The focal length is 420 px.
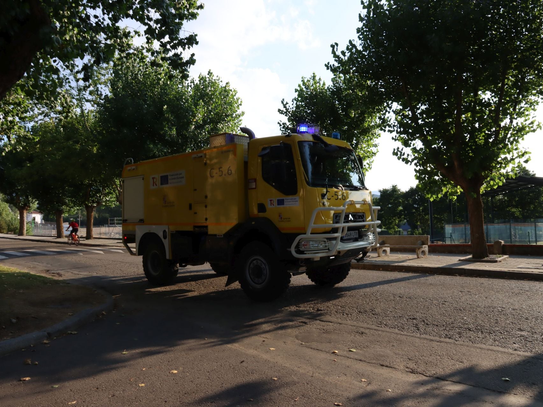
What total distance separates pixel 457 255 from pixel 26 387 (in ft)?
49.9

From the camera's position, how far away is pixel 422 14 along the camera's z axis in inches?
515

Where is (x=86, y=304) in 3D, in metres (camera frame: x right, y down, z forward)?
(-3.29, 1.79, 7.62)

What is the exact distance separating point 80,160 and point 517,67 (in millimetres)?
24529

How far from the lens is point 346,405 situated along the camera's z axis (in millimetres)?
3482

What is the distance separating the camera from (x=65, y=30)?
311 inches

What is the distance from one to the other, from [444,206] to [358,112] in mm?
43806

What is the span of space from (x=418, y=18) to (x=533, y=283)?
335 inches

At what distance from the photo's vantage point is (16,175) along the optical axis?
110ft

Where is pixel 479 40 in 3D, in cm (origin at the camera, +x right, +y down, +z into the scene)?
(633, -496, 1276)

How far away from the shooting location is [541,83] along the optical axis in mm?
13339

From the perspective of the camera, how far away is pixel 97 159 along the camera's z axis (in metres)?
25.2

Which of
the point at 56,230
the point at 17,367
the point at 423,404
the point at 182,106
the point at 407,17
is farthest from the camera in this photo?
the point at 56,230

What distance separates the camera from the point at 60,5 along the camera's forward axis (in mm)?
6549

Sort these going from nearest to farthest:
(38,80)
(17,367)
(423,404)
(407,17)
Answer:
(423,404), (17,367), (38,80), (407,17)

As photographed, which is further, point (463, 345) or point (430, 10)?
point (430, 10)

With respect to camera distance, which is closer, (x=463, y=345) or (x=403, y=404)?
(x=403, y=404)

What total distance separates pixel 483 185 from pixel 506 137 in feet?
7.55

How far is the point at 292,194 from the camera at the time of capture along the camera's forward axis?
7.38 metres

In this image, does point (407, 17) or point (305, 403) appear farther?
point (407, 17)

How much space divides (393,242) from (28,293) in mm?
12906

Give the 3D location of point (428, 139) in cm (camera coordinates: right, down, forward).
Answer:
(514, -209, 1376)

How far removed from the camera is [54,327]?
237 inches
